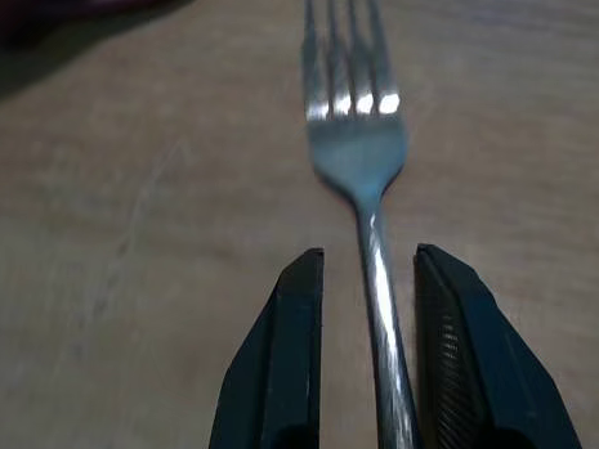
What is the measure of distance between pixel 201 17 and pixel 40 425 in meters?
0.117

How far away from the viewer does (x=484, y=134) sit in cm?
13.3

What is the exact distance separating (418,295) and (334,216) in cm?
2.8

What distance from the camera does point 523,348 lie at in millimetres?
77

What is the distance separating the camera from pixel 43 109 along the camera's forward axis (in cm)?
14.9

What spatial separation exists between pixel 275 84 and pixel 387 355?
3.16 inches

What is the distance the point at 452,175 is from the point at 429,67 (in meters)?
0.035

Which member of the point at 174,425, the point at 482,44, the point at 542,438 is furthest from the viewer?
the point at 482,44

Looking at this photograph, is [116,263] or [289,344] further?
[116,263]

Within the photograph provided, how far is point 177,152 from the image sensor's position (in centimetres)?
13.9

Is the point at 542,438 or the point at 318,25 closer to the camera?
the point at 542,438

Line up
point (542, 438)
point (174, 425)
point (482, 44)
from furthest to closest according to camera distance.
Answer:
point (482, 44)
point (174, 425)
point (542, 438)

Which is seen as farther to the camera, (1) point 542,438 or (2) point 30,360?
(2) point 30,360

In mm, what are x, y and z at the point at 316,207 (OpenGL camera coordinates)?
(4, 4, -129)

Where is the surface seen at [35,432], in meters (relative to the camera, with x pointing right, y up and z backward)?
(-0.054, -0.043, -0.113)

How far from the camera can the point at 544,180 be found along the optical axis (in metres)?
0.127

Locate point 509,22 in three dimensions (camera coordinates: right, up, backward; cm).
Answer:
(6.1, 5.9, -15.0)

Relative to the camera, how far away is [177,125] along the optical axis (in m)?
0.143

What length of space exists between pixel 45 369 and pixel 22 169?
0.055 metres

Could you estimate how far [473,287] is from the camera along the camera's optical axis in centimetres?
8.8

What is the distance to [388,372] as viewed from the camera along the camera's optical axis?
0.104m

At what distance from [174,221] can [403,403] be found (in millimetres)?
68

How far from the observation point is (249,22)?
157 mm
